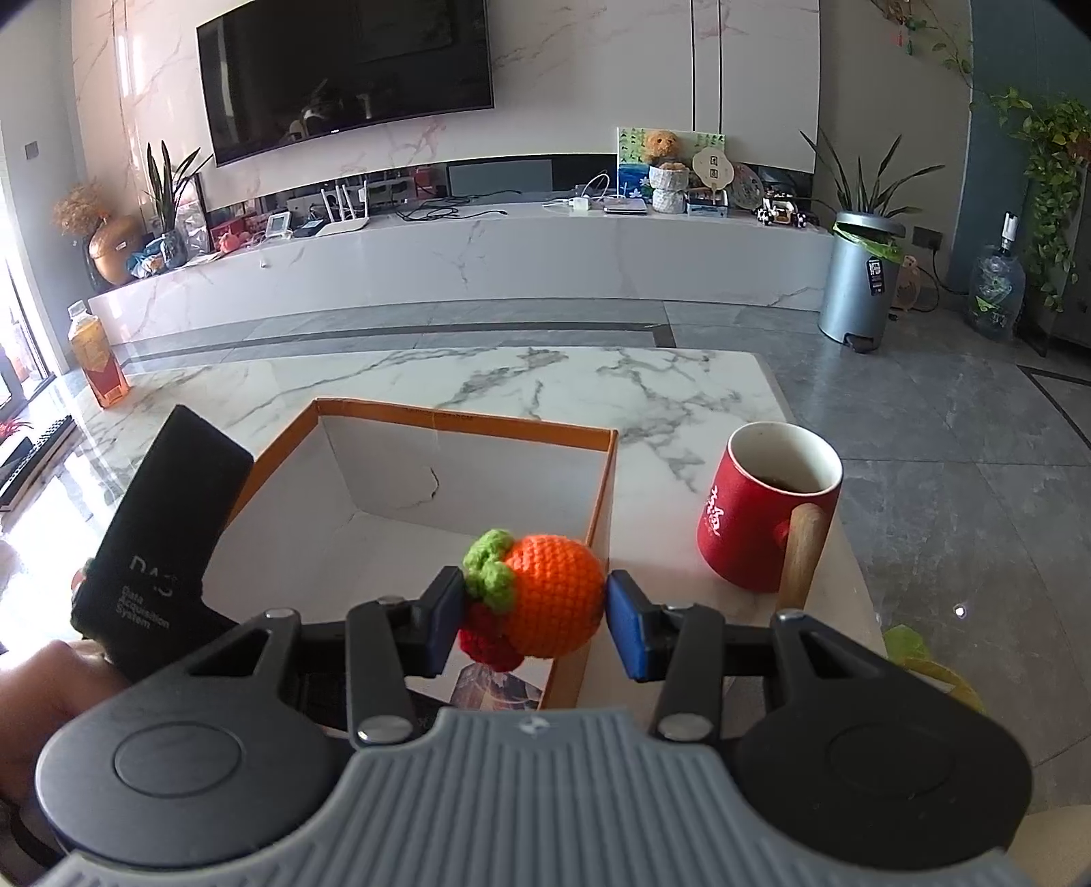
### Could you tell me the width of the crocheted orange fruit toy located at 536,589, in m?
0.034

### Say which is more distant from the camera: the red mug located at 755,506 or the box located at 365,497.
box

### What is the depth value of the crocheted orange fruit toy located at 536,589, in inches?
4.9

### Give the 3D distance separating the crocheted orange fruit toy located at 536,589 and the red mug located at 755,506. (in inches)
7.8

